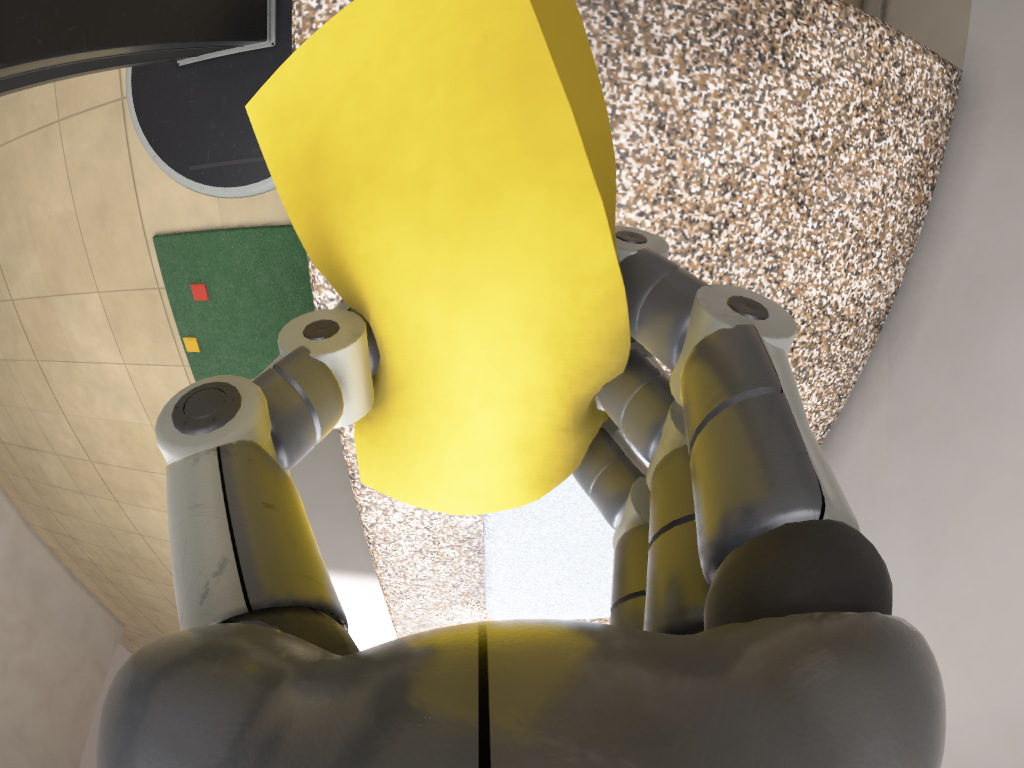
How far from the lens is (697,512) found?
0.065 metres

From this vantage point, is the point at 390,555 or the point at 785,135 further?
the point at 390,555

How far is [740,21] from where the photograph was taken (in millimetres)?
194

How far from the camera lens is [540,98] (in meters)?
0.075

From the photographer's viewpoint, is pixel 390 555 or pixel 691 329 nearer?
pixel 691 329

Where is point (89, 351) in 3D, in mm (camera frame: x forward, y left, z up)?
(1397, 1705, 131)

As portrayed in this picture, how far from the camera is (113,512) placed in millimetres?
2057

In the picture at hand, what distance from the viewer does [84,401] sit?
1.552m

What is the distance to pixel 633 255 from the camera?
0.112 metres

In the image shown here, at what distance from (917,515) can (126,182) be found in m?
1.829

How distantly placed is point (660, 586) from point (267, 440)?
89 millimetres

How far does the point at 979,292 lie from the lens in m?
0.211

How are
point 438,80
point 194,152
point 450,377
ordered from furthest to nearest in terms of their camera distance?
point 194,152
point 450,377
point 438,80

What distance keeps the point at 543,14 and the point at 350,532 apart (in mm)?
829

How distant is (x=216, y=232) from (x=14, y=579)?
368.6 cm

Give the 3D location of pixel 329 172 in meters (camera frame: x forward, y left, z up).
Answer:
(0.106, 0.046, 0.053)

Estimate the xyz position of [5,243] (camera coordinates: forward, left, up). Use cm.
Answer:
(106.5, 200.9, 55.7)

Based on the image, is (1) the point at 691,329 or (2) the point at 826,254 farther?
(2) the point at 826,254

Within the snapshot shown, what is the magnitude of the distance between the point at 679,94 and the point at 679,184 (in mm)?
55

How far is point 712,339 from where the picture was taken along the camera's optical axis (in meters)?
0.084

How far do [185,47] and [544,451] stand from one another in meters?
0.847

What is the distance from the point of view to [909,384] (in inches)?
11.24

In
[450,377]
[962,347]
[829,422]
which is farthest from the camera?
[829,422]
